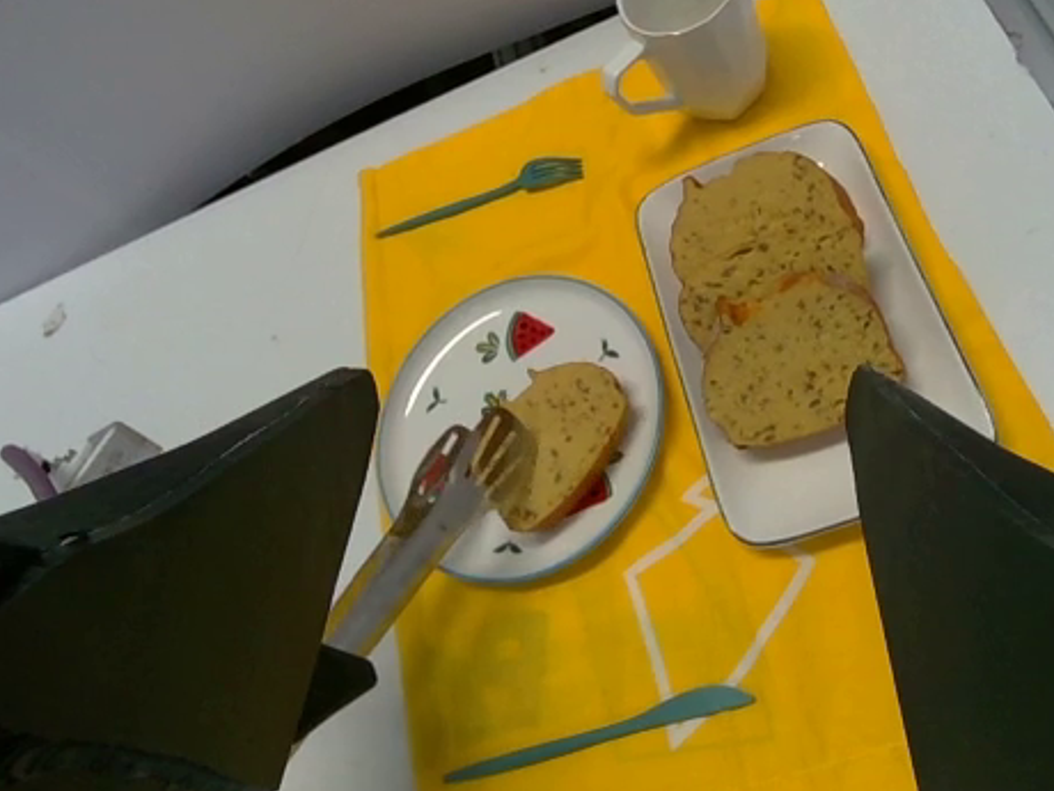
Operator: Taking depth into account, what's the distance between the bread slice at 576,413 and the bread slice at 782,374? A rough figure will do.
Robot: 13 cm.
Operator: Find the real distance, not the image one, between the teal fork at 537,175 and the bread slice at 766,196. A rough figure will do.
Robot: 20 cm.
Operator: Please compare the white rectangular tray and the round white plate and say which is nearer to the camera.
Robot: The white rectangular tray.
